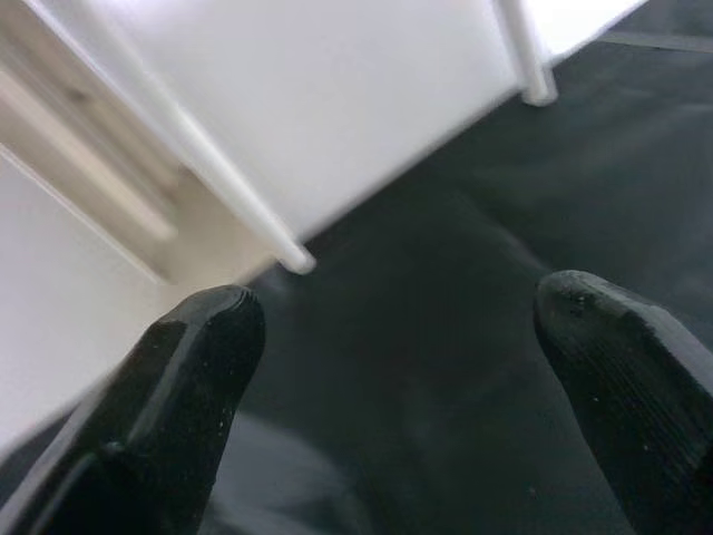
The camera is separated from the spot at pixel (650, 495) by 65 mm.
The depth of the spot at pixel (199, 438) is 70 mm.
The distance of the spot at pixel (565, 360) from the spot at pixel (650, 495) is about 27 mm.
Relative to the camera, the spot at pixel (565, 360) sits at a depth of 87 mm.
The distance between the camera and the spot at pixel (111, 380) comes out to 63 mm.
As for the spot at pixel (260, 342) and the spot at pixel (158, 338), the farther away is the spot at pixel (260, 342).
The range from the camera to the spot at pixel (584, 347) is 80 mm.
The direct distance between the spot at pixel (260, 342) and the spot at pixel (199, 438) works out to 29 mm.
